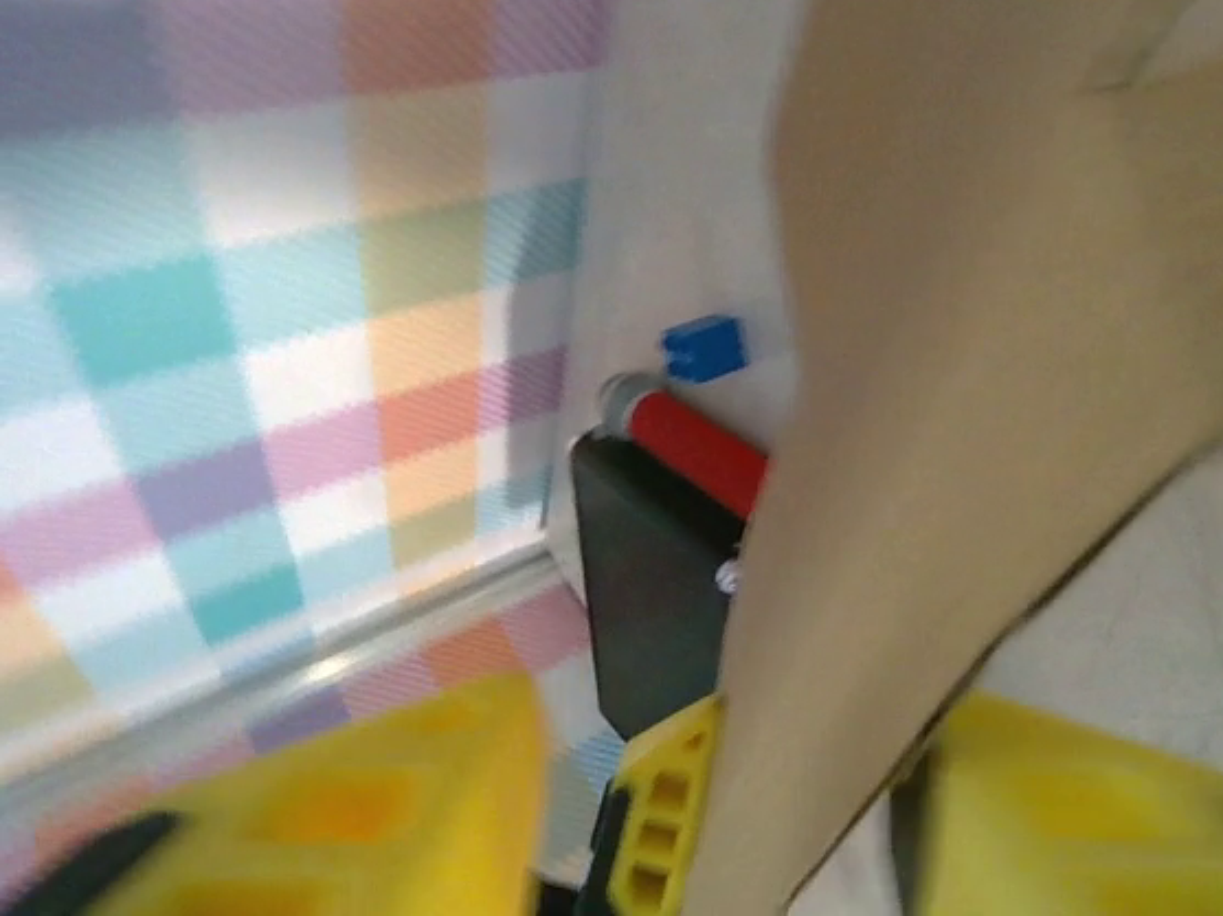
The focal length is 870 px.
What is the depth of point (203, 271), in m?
0.52
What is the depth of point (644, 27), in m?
0.52
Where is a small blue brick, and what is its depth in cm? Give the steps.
Position in the image: (705, 350)
Opposite edges: (665, 359), (744, 339)
Size in pixels = √((744 - 665)² + (359 - 339)²) = 81 px
Real size ≈ 5.1 cm
Distance = focal length · real size / size in pixels = 870 · 5.1 / 81 = 54.8 cm
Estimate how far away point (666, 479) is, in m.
0.58
